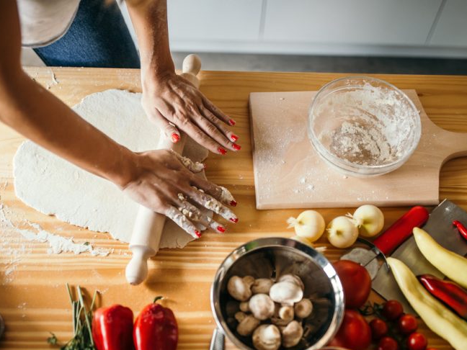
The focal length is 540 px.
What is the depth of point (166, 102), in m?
0.981
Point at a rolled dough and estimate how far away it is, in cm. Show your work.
Pixel: (91, 189)
Edge pixels: (24, 202), (190, 140)
Size in the image = sqrt((190 - 24)^2 + (202 - 140)^2) = 177 px
Physical size: about 31.4 cm
Distance = focal length * physical size / size in the image = 540 * 31.4 / 177 = 95.8 cm
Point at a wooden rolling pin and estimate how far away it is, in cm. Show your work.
Pixel: (149, 217)
Edge pixels: (132, 284), (194, 55)
Size in the image = sqrt((194 - 132)^2 + (284 - 55)^2) = 237 px
Physical size: about 38.3 cm
Distance = focal length * physical size / size in the image = 540 * 38.3 / 237 = 87.3 cm
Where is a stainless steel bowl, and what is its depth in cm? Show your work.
Pixel: (277, 266)
Edge pixels: (215, 274), (344, 307)
Size in the image = sqrt((344 - 215)^2 + (307 - 274)^2) = 133 px
Physical size: about 19.6 cm
Distance = focal length * physical size / size in the image = 540 * 19.6 / 133 = 79.6 cm
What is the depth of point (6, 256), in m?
0.893
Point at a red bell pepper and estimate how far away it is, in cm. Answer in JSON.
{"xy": [155, 349], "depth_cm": 78.6}
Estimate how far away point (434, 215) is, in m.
0.932
